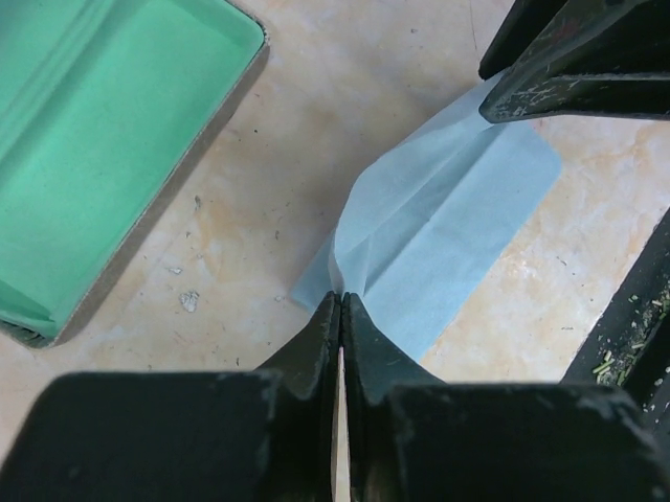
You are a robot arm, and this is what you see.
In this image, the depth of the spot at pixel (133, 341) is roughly 17.6 centimetres.
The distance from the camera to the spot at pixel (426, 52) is 19.5 centimetres.
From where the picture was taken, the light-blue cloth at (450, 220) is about 19.3 centimetres away.
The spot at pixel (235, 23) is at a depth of 17.5 centimetres.
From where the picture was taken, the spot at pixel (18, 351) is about 17.1 centimetres away.
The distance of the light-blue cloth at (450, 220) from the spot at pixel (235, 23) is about 13.0 centimetres.
